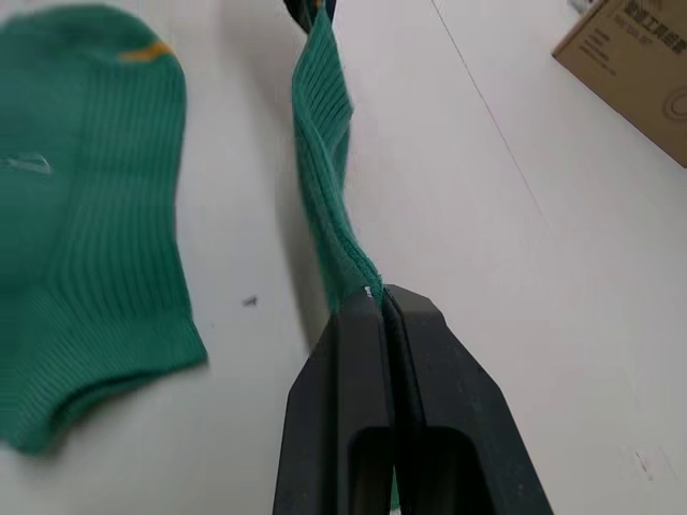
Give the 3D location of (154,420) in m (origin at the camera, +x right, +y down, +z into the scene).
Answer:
(-0.067, 0.058, 0.147)

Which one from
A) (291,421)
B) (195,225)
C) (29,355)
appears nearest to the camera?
(291,421)

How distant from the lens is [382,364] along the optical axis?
0.213 ft

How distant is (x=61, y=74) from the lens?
7.91 inches

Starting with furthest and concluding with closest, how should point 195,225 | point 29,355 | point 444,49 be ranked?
point 444,49
point 195,225
point 29,355

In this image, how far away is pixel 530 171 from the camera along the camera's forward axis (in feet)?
1.151

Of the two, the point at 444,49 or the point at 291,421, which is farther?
the point at 444,49

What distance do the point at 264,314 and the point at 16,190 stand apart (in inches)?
4.28

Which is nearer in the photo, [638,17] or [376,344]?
[376,344]

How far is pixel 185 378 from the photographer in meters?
0.159

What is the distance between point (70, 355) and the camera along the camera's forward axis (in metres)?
0.141

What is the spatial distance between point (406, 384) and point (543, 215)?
0.303 meters

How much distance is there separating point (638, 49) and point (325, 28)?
0.490m

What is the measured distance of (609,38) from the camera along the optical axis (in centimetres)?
48.1

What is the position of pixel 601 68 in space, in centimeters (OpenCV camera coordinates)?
(31.2, -22.6, 50.1)

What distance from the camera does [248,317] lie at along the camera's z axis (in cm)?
18.1

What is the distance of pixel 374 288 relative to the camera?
0.294 ft

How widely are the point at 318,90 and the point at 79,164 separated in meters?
0.108

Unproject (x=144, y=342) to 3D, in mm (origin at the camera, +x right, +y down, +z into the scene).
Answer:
(-73, 32, 152)

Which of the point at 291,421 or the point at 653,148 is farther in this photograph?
the point at 653,148

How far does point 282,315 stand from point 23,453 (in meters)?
0.099

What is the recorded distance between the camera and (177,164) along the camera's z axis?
0.670 ft

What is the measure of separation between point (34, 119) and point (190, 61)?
0.327ft
